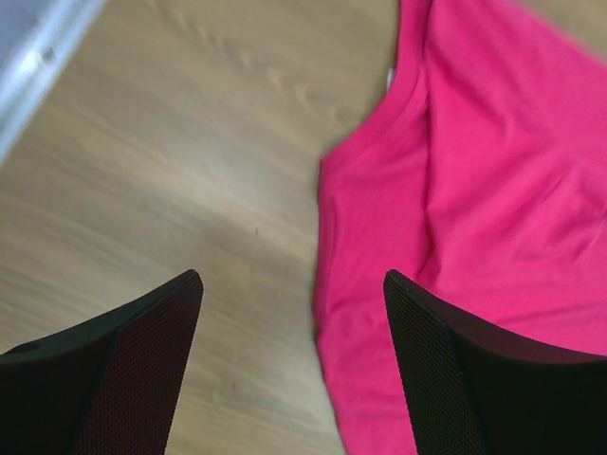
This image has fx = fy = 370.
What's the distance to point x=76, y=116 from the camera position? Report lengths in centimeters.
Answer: 23.8 cm
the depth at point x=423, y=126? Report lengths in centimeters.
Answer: 29.0 cm
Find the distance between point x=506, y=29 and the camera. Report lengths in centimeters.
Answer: 29.9 cm
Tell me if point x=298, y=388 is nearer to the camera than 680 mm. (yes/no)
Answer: Yes
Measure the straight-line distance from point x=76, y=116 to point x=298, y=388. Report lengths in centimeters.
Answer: 24.3 cm
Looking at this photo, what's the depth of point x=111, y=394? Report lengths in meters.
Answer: 0.081 m
